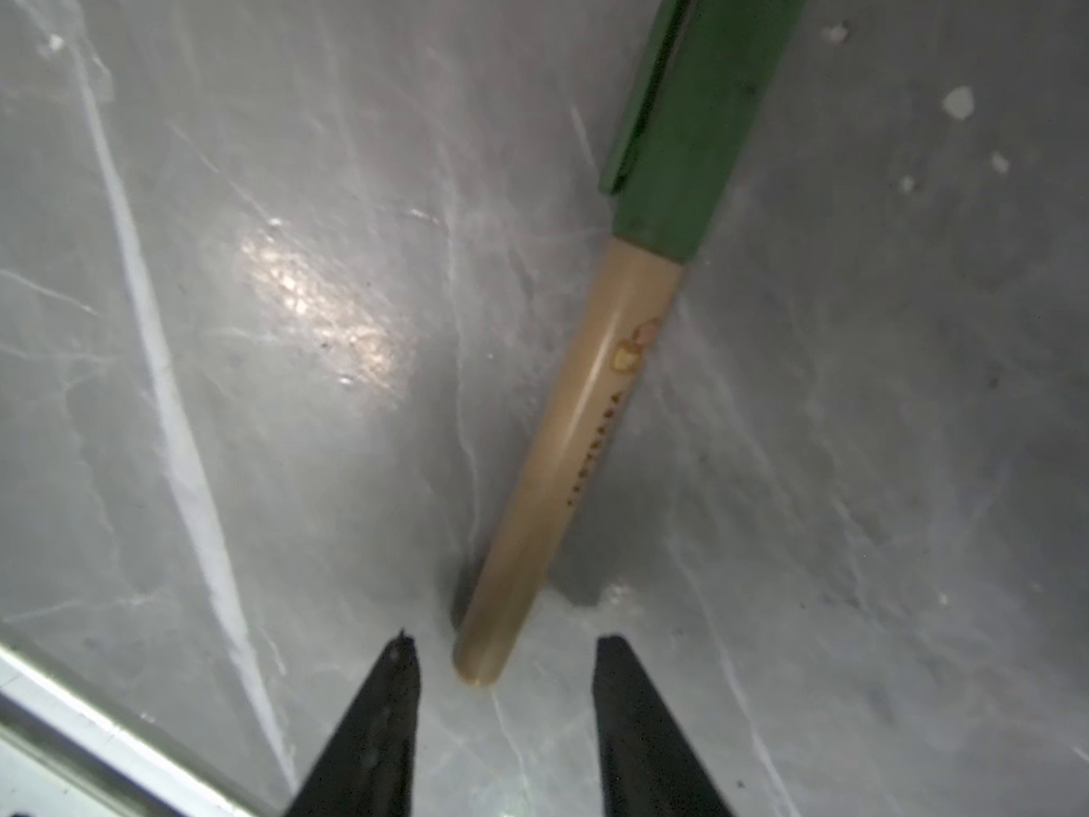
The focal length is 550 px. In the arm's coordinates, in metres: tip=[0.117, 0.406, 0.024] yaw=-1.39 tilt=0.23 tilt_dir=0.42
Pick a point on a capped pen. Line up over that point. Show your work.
Capped pen: pixel (581, 422)
Where the gripper would land: (497, 648)
Error right in the picture ≈ 0.013 m
Error up in the picture ≈ 0.041 m
Picture right, in the arm's axes = (cos(yaw), sin(yaw)) = (cos(-1.39), sin(-1.39)) = (0.180, -0.984)
Picture up, in the arm's axes = (-sin(yaw), cos(yaw)) = (0.984, 0.180)
Move = error right * picture right + error up * picture up = 0.013 * (0.180, -0.984) + 0.041 * (0.984, 0.180) = (0.043, -0.005) m
New position = tip + move = (0.117, 0.406) + (0.043, -0.005) = (0.160, 0.401) m
Distance to move = sqrt(0.043^2 + (-0.005)^2) = 0.043 m
Already lined up (within 0.02 m)? 0.043 >= 0.02, so no
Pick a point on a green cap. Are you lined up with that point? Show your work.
Green cap: pixel (692, 89)
Where the gripper would land: (497, 648)
Error right in the picture ≈ 0.026 m
Error up in the picture ≈ 0.086 m
Picture right, in the arm's axes = (cos(yaw), sin(yaw)) = (cos(-1.39), sin(-1.39)) = (0.180, -0.984)
Picture up, in the arm's axes = (-sin(yaw), cos(yaw)) = (0.984, 0.180)
Move = error right * picture right + error up * picture up = 0.026 * (0.180, -0.984) + 0.086 * (0.984, 0.180) = (0.089, -0.010) m
New position = tip + move = (0.117, 0.406) + (0.089, -0.010) = (0.206, 0.396) m
Distance to move = sqrt(0.089^2 + (-0.010)^2) = 0.090 m
Lined up (within 0.02 m)? 0.090 >= 0.02, so no
